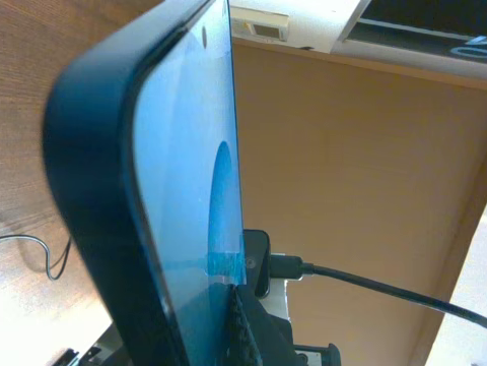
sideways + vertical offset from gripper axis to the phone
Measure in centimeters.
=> left by 1.0 and up by 5.8
